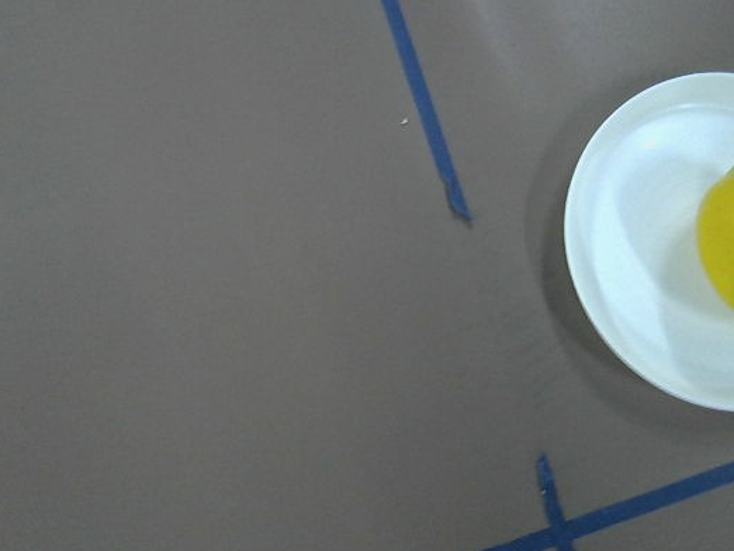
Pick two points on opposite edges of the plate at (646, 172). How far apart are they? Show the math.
Actual size ≈ 18.5 cm
Edges: (694, 75), (694, 402)
Size in pixels = 402 − 75 = 327 px
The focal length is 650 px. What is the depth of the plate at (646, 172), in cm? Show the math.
Distance from the camera = focal length × actual size / size in pixels = 650 × 18.5 / 327 = 36.8 cm
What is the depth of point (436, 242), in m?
0.373
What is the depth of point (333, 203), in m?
0.376
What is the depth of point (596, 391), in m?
0.359
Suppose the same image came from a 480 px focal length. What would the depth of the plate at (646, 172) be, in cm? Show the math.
Distance from the camera = focal length × actual size / size in pixels = 480 × 18.5 / 327 = 27.2 cm
